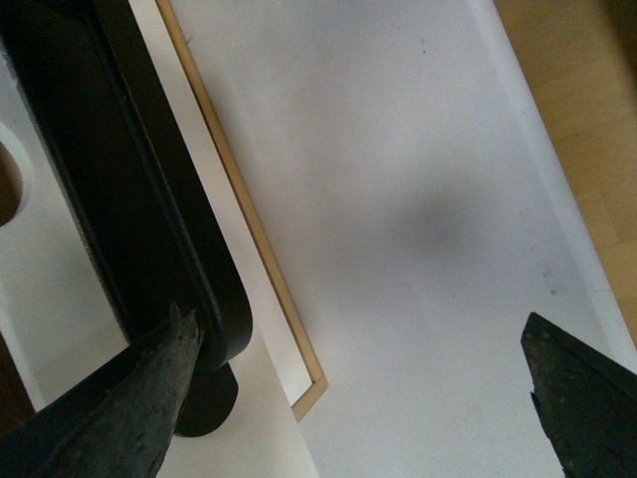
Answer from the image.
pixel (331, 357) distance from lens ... 0.313 metres
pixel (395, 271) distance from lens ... 0.266 metres
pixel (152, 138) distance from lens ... 0.112 metres
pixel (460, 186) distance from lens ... 0.229 metres
